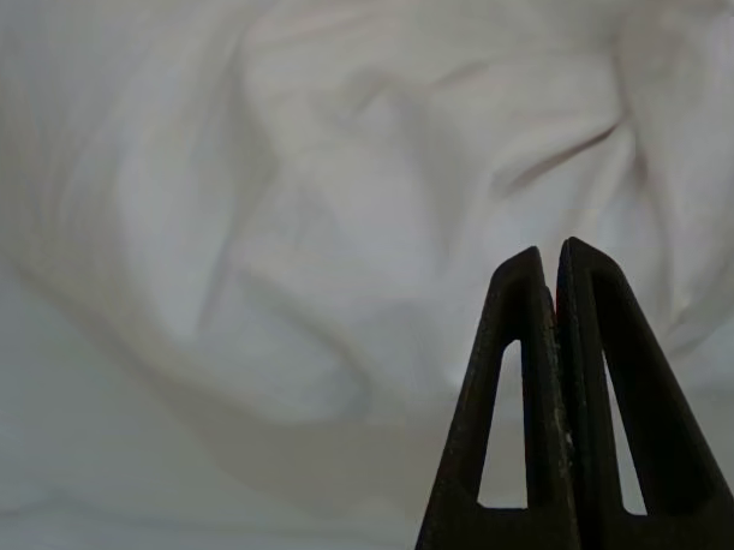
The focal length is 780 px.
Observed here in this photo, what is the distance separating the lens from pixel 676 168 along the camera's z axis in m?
0.291

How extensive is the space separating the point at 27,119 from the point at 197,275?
0.126m

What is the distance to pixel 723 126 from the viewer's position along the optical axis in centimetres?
29.6

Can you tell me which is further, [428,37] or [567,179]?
[428,37]

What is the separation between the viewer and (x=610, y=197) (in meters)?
0.298

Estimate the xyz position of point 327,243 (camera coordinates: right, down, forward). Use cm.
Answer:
(-1.3, -1.1, 29.5)

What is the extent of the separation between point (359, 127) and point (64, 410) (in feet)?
1.023

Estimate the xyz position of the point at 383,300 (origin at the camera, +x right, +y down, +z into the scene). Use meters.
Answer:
(0.007, 0.010, 0.284)

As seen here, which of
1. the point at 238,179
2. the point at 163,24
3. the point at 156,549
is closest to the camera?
the point at 238,179

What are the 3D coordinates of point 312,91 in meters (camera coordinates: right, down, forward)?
(-0.021, -0.078, 0.346)

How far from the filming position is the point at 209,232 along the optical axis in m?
0.324

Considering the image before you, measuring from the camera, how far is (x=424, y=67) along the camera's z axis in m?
0.369

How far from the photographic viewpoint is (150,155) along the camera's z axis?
1.119 feet

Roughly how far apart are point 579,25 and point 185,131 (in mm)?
236

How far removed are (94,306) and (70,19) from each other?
136 millimetres

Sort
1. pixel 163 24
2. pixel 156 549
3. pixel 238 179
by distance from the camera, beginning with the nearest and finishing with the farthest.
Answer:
pixel 238 179 < pixel 163 24 < pixel 156 549

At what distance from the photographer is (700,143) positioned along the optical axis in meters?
0.294

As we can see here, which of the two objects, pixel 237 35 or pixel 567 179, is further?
pixel 237 35

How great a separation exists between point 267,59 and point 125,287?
0.117 m

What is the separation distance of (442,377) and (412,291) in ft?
0.111

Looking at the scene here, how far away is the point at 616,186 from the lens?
300mm

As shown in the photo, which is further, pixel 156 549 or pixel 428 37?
pixel 156 549

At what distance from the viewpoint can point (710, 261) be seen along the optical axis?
0.292m
